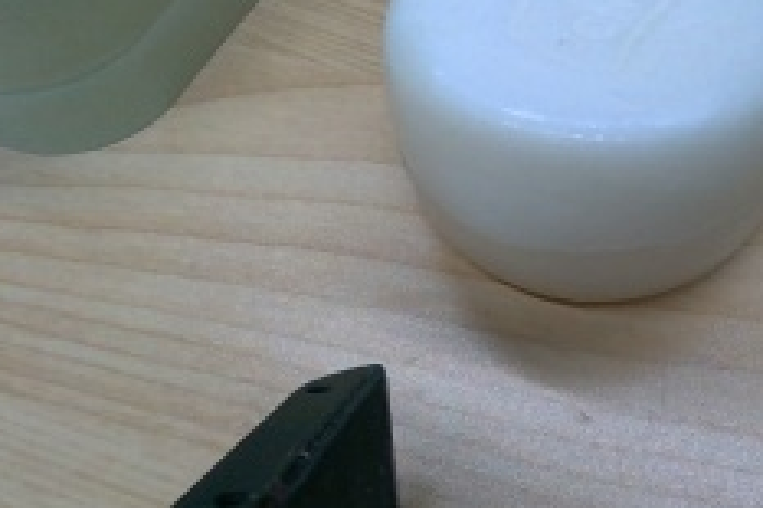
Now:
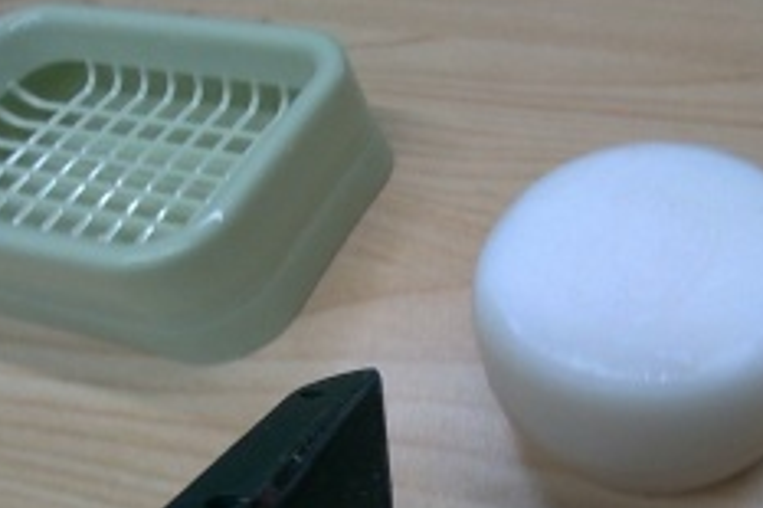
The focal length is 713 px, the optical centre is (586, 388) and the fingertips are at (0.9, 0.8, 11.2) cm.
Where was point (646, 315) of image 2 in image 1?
[596, 58]
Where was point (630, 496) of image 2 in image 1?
[567, 307]
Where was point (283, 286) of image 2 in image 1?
[150, 64]
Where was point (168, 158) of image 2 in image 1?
out of view
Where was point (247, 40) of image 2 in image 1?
out of view
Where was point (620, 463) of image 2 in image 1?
[559, 245]
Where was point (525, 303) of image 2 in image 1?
[448, 37]
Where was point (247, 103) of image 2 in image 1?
out of view
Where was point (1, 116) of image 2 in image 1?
out of view
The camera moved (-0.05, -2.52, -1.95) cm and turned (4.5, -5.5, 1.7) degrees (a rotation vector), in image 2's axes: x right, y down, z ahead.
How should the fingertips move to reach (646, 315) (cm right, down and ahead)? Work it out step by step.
Match in image 1: (596, 58)
Lens distortion: small
Corrected for the turn = (596, 58) rotated by (-4.5, 5.5, -1.7) degrees = (655, 121)
Shift in y = 121 - 315 = -194 px
Pixels from centre = 121 - 388 = -267 px
Depth = (focal length * move down - pixels from centre * move ahead) / shift = (713 * (-2.52) - (-267) * (-1.95)) / (-194) = (-1796.76 - 520.65) / (-194) = -2317.41 / (-194) = 11.9 cm
Right of the camera = (x - centre x) * depth / focal length = (646 - 586) * 11.9 / 713 = 1.0 cm
Down from the camera = (y - centre y) * depth / focal length = (315 - 388) * 11.9 / 713 = -1.2 cm
Offset = (right, down, depth) - fingertips = (1.0, -1.2, 11.9) - (0.9, 0.8, 11.2) = (0.1, -2.0, 0.7) cm
If I closed now, would that point be between the fingertips? maybe
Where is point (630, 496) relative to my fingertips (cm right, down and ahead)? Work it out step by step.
Match in image 1: (567, 307)
Lens distortion: small
Corrected for the turn = (567, 307) rotated by (-4.5, 5.5, -1.7) degrees = (634, 363)
Shift in y = 363 - 496 = -133 px
Pixels from centre = 363 - 388 = -25 px
Depth = (focal length * move down - pixels from centre * move ahead) / shift = (713 * (-2.52) - (-25) * (-1.95)) / (-133) = (-1796.76 - 48.75) / (-133) = -1845.51 / (-133) = 13.9 cm
Right of the camera = (x - centre x) * depth / focal length = (630 - 586) * 13.9 / 713 = 0.9 cm
Down from the camera = (y - centre y) * depth / focal length = (496 - 388) * 13.9 / 713 = 2.1 cm
Offset = (right, down, depth) - fingertips = (0.9, 2.1, 13.9) - (0.9, 0.8, 11.2) = (0.0, 1.3, 2.7) cm
If I closed now, would that point be between the fingertips? no
